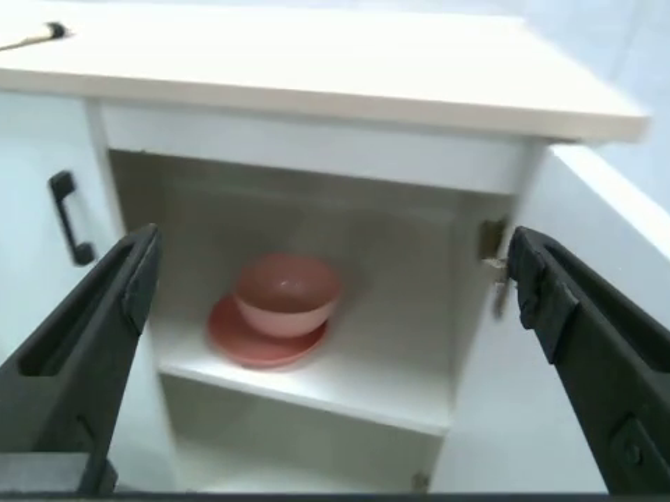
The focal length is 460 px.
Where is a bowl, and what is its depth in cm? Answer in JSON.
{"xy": [288, 285], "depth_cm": 64.9}
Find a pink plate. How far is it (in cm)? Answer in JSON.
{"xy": [260, 350], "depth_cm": 57.1}
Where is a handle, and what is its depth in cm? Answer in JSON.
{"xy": [62, 181], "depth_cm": 41.8}
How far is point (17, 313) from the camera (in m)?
0.568
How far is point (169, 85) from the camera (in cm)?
34.2
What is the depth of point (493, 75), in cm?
36.4
